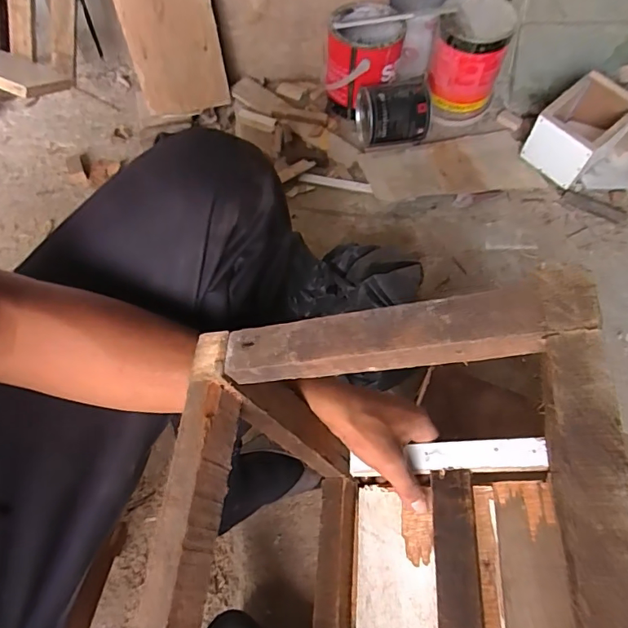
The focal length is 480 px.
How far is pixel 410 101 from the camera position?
39.38 inches

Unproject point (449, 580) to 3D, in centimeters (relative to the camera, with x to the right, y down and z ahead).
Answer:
(10.5, 20.9, 34.8)

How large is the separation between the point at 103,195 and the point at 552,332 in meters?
0.33

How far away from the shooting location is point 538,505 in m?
0.38

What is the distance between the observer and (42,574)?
0.33 m

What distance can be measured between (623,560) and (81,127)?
127.6 centimetres

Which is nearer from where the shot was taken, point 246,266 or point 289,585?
point 246,266

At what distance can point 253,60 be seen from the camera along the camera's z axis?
3.784 feet

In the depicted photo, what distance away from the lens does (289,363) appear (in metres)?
0.26

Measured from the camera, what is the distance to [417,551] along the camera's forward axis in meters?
0.39

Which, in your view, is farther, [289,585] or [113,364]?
[289,585]

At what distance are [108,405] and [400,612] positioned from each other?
0.946ft

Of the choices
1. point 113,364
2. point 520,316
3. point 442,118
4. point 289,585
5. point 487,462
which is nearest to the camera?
point 520,316

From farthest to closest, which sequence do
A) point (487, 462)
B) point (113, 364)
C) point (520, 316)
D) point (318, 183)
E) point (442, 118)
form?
1. point (442, 118)
2. point (318, 183)
3. point (487, 462)
4. point (113, 364)
5. point (520, 316)

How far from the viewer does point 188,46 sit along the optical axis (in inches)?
40.60

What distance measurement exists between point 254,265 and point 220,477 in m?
0.19

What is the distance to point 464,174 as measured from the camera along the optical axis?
3.225 ft

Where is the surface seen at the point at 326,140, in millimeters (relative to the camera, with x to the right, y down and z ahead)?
(25, -352, 1058)

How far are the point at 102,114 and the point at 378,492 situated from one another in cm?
109.9

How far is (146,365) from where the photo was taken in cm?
32.6

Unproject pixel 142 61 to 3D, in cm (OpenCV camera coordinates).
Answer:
(-36.2, -51.6, 107.4)

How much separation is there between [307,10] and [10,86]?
0.61m

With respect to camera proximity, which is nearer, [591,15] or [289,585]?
[289,585]
